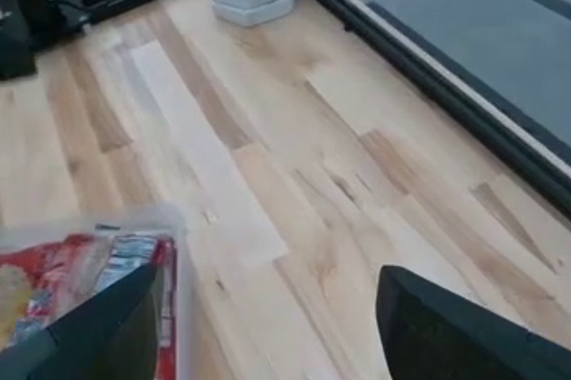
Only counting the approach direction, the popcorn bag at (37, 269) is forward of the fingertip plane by 29.4 centimeters.
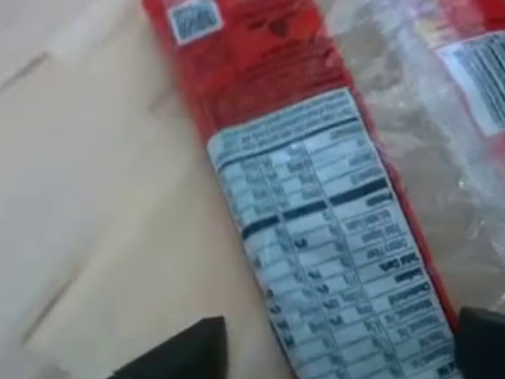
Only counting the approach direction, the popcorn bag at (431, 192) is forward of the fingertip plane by 1.0 centimeters.
